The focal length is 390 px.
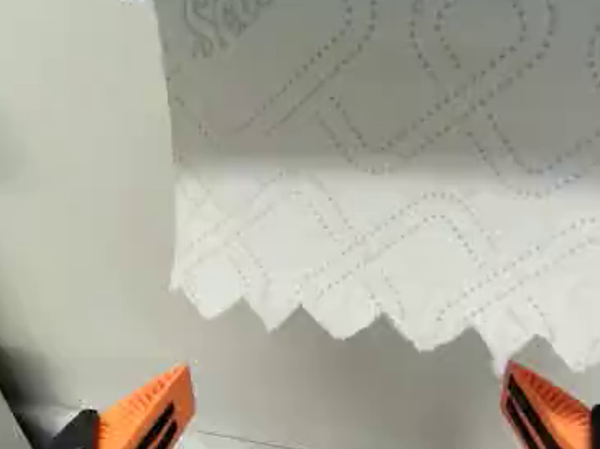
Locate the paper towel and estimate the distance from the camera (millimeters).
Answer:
[493,120], 96 millimeters

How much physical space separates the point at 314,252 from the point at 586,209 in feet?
0.235

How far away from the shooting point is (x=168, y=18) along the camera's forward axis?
0.369 ft

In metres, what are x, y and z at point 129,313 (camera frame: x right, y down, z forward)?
(-0.177, 0.094, 0.418)

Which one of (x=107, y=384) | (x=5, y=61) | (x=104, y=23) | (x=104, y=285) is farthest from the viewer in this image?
(x=107, y=384)

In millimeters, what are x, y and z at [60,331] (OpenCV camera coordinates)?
(-270, 123, 458)

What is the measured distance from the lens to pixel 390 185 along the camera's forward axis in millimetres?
106

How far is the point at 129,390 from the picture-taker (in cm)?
46.5

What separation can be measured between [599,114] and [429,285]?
57 mm

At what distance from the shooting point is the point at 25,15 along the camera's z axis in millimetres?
336

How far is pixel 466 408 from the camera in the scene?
338 mm

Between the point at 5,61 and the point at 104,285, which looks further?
the point at 104,285

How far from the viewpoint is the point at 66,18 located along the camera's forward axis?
0.326 metres

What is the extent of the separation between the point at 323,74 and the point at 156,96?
25.3cm

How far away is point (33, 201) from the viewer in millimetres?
400

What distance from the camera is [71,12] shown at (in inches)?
12.71

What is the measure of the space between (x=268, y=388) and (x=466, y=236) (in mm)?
354

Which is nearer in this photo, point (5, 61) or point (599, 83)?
point (599, 83)
